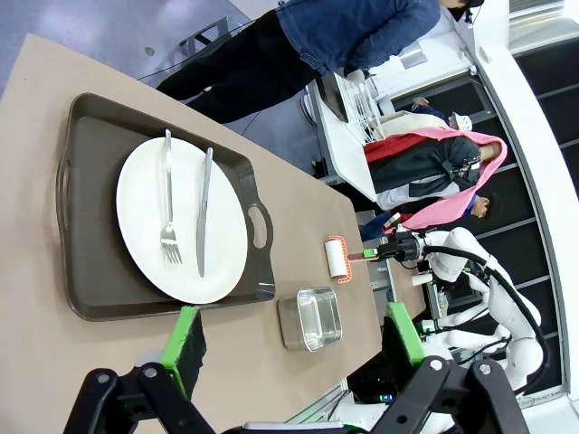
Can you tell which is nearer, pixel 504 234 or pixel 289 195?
pixel 289 195

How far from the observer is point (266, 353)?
22.11 inches

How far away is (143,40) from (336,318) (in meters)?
1.793

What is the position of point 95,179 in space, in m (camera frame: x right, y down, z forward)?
(-0.244, -0.054, 0.364)

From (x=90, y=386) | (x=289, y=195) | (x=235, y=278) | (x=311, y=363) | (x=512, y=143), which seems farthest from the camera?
(x=512, y=143)

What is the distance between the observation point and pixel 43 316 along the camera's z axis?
0.862 ft

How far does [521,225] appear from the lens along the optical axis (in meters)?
3.758

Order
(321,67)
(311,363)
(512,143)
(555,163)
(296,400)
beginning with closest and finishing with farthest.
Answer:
(296,400) < (311,363) < (321,67) < (555,163) < (512,143)

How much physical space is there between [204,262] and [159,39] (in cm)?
181.5

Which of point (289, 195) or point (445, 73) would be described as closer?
point (289, 195)

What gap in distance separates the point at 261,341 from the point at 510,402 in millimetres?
526

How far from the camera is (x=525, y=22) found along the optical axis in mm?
2995

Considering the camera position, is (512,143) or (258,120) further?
(512,143)

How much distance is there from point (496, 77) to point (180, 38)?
404.7 cm

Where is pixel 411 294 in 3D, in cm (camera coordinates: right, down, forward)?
(93.6, 55.3, 235.8)

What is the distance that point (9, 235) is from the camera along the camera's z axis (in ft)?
0.822

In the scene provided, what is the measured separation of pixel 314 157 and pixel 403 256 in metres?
2.589

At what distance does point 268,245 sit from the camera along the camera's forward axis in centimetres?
62.0

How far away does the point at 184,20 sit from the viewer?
1942 mm

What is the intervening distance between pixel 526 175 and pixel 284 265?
4338mm

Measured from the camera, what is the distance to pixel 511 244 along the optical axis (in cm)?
383.2

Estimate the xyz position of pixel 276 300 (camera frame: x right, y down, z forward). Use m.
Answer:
(-0.025, 0.155, 0.637)

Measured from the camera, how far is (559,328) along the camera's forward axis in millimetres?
3201
